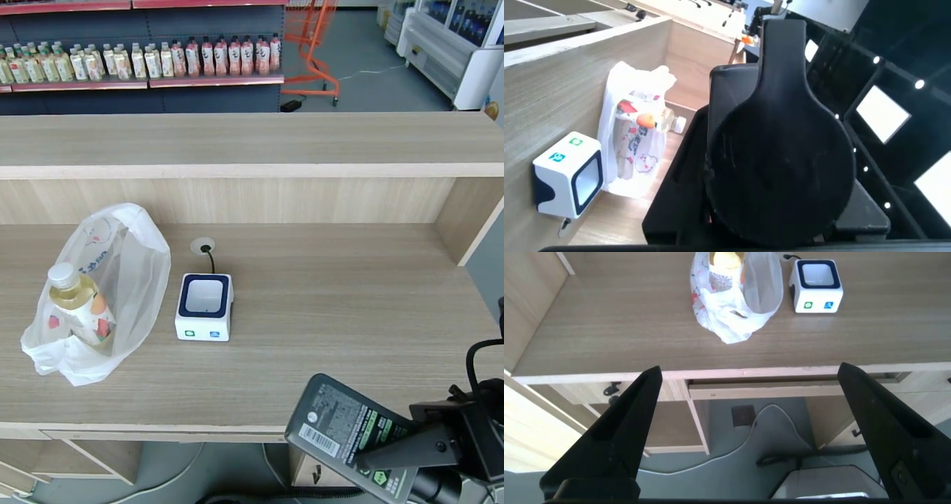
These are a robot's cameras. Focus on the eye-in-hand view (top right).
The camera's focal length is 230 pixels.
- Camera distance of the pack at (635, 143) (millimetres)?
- That's 628 millimetres.
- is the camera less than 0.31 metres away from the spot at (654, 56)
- No.
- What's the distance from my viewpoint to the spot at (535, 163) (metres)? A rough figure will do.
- Its depth is about 0.32 metres.
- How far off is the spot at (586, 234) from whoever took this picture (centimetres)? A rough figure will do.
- Around 57 centimetres.
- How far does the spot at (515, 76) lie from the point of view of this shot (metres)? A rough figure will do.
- It's roughly 0.24 metres from the lens.
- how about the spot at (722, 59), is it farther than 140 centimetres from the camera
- No.
